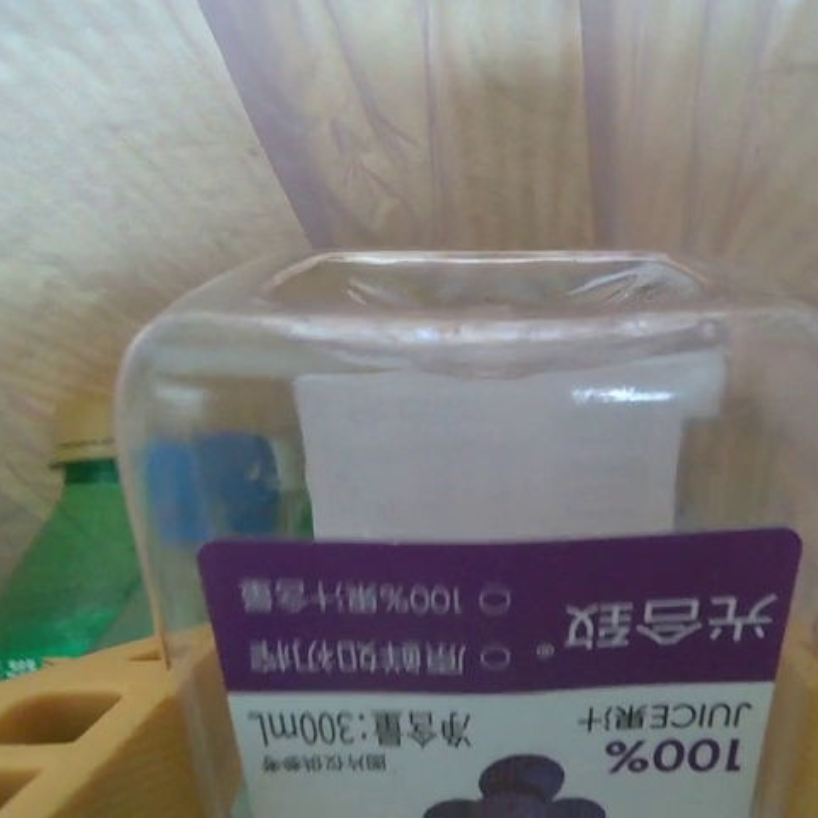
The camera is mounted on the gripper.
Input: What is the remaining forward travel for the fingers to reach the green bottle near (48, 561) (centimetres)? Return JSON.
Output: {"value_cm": 6.5}
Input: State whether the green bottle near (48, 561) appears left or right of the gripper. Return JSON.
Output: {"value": "left"}
